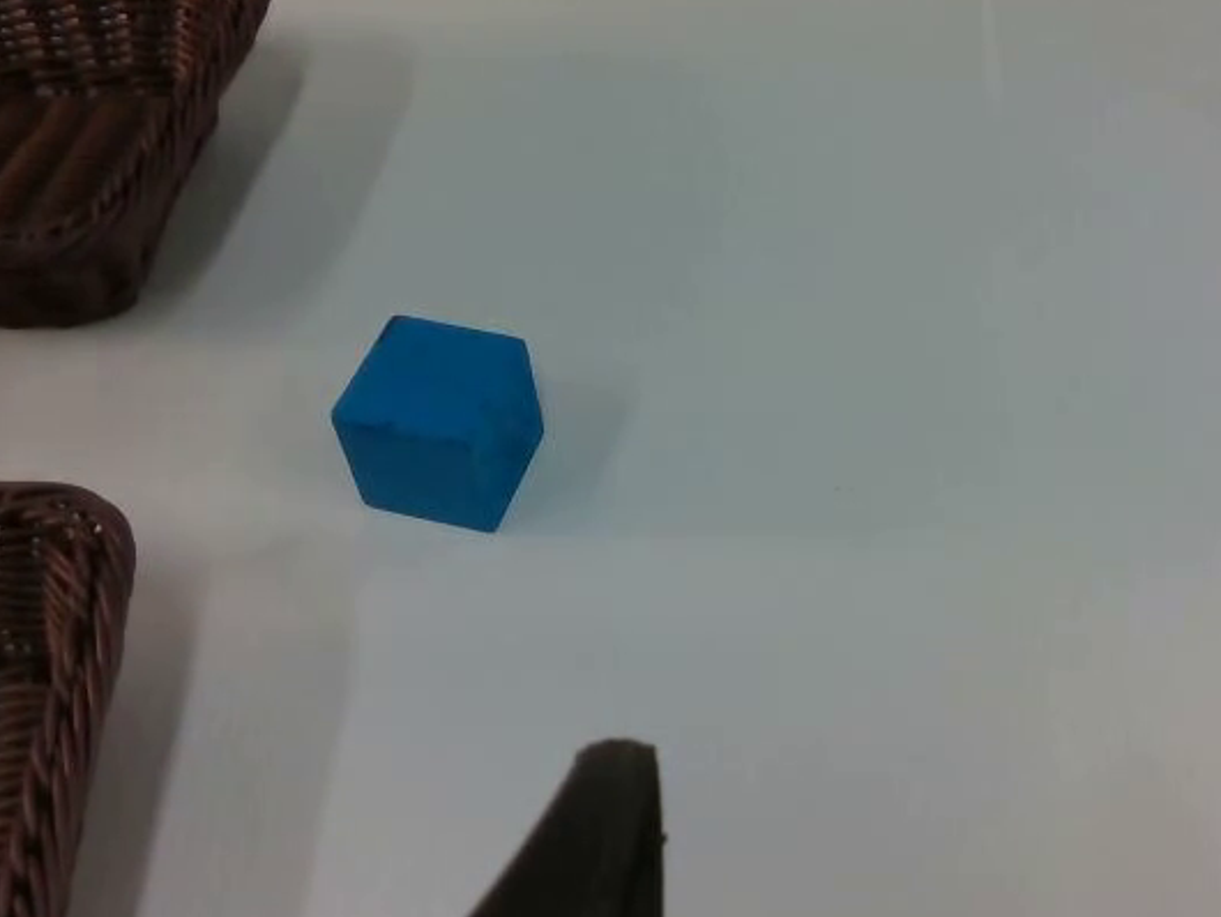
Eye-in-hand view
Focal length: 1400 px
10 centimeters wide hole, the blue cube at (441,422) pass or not yes
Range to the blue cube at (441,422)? about 44.9 centimeters
